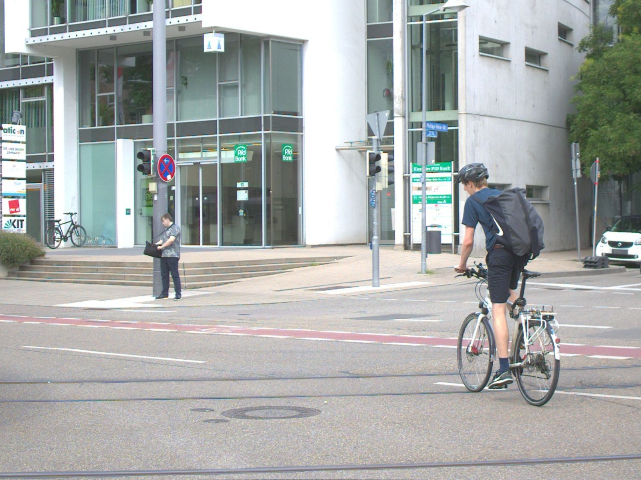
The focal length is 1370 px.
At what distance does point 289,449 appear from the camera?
8988 millimetres

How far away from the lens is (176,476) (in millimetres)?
8138

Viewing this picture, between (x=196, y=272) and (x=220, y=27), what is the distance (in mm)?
9535

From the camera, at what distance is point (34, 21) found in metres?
44.8

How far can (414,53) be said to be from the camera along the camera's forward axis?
40.8 m

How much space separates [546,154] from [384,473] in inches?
1436

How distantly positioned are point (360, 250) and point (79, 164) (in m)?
11.5

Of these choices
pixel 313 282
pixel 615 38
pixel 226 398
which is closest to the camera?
pixel 226 398

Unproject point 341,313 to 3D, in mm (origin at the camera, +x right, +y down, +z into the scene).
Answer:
(375, 1301, 24405)

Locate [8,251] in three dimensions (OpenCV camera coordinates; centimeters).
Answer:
(-826, 30, 3618)

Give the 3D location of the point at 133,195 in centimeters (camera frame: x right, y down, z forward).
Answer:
(-609, -146, 4467)

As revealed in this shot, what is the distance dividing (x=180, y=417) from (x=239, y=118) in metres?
32.3

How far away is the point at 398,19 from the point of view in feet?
150

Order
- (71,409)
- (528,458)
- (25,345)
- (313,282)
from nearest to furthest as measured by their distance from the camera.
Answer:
(528,458) → (71,409) → (25,345) → (313,282)

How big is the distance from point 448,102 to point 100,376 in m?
30.4

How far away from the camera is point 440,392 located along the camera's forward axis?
12.3 metres

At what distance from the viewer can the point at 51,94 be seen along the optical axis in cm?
4830

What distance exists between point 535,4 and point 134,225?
14.6m

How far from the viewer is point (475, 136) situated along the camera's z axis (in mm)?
39840

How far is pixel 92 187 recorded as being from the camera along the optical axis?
153 feet

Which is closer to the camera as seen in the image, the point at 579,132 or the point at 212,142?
the point at 212,142

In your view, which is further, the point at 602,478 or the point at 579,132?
the point at 579,132

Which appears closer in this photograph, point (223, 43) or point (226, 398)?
point (226, 398)
